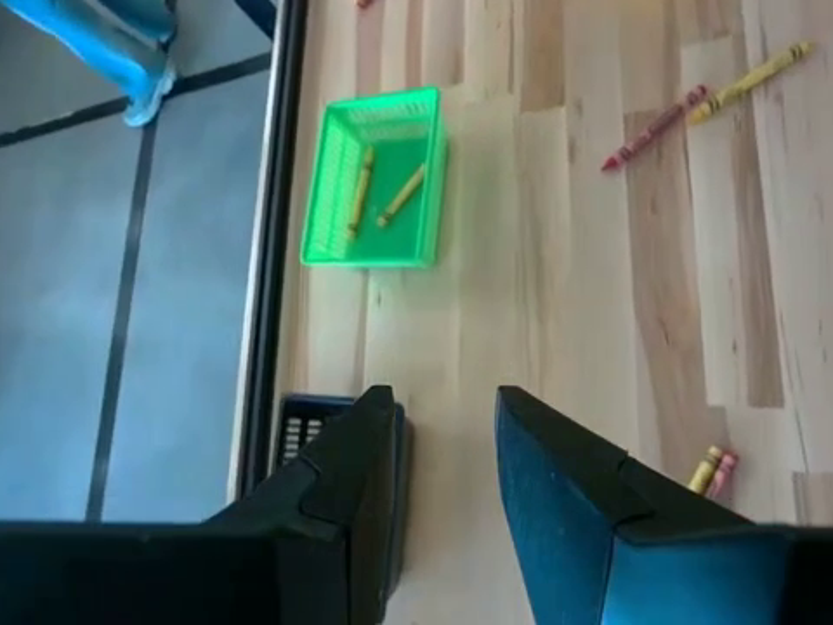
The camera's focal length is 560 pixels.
fingertips to the pink-red crayon at (695,96):
right 21.2 centimeters, up 6.8 centimeters and forward 35.7 centimeters
the yellow crayon at (767,70) offset from gripper (L/R):
right 25.5 centimeters
required lateral move for the yellow-orange crayon at (393,210):
left
the green bin at (389,122) in-plane gripper correction:
left 2.0 centimeters and up 4.8 centimeters
the yellow crayon at (767,70) vert. offset from the tool axis, wrist cam:
up 8.6 centimeters
fingertips to the green bin at (389,122) along approach axis:
43.9 centimeters
